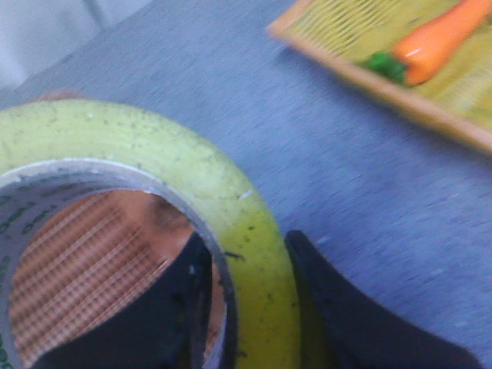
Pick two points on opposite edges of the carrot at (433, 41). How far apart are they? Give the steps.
True size: about 3.8 cm
Edges: (423, 24), (446, 62)
Size in pixels = sqrt((446 - 423)^2 + (62 - 24)^2) = 44 px
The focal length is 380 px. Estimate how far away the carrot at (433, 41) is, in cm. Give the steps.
Distance = focal length * true size / size in pixels = 380 * 3.8 / 44 = 32.8 cm
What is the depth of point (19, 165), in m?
0.09
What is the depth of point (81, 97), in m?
0.40
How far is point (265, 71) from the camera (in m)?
0.38
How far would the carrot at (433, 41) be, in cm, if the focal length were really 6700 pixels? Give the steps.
Distance = focal length * true size / size in pixels = 6700 * 3.8 / 44 = 578.6 cm
